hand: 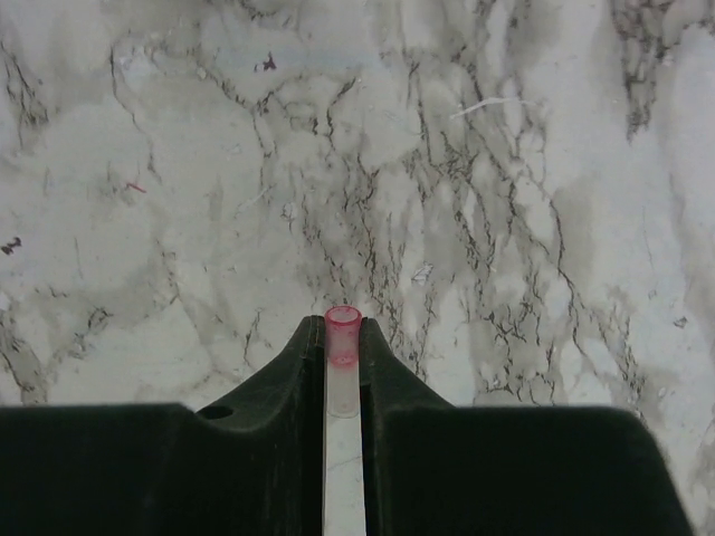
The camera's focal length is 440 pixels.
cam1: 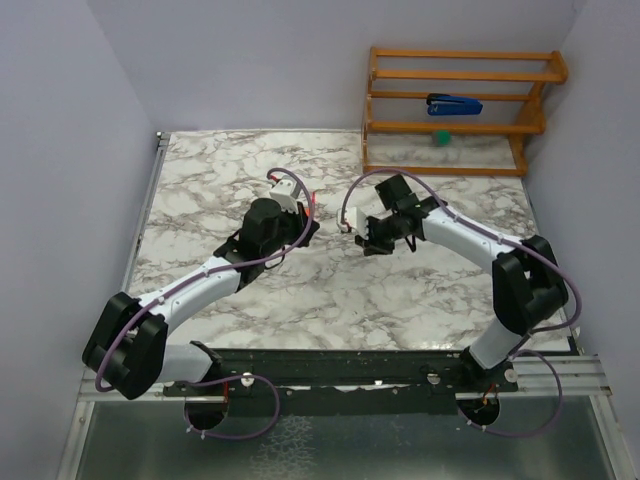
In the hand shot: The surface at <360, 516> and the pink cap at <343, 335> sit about 15.4 cm from each other.
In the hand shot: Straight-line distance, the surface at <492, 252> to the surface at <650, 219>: 8.3 cm.
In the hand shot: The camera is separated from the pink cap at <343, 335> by 13.9 cm.
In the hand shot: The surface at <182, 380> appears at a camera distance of 21.2 cm.
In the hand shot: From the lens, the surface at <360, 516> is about 24.1 cm away.
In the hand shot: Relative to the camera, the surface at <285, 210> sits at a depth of 19.8 cm.
